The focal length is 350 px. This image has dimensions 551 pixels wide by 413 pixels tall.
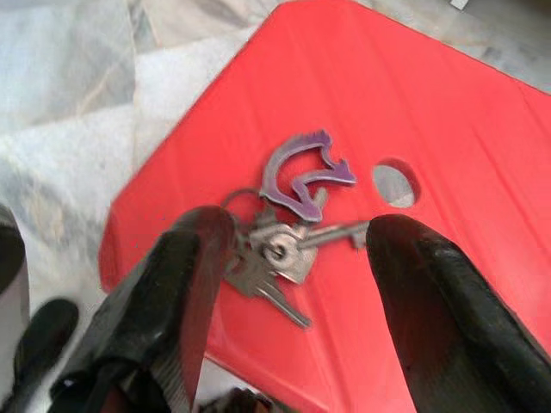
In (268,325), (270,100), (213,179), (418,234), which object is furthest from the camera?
(270,100)

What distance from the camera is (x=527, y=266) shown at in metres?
0.195

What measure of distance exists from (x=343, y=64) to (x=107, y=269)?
0.663ft

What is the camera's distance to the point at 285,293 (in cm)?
17.3

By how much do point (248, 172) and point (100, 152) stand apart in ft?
1.872

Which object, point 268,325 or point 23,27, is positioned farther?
point 23,27

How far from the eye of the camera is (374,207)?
19.9cm

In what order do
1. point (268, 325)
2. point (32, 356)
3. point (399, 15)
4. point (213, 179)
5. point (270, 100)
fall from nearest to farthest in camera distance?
point (268, 325), point (213, 179), point (270, 100), point (32, 356), point (399, 15)

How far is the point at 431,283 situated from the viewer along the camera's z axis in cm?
6.6

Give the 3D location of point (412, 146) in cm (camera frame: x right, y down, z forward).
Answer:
(8.8, -3.4, 21.8)

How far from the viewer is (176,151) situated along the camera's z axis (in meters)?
0.202

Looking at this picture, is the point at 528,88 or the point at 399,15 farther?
the point at 399,15

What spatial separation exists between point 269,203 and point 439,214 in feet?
0.331

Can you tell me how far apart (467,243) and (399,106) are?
0.098 metres

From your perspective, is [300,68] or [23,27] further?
[23,27]

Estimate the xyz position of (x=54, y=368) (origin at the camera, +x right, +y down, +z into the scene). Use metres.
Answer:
(-0.338, 0.261, 0.526)

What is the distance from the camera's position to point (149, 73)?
74.0 cm

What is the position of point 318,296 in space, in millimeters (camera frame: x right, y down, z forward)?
(22, 49, 175)

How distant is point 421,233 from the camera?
0.079m

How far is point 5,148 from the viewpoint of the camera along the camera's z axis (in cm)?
65.4

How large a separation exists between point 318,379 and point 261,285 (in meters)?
0.051

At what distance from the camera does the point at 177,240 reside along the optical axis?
0.072 meters

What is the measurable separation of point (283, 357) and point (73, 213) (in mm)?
586
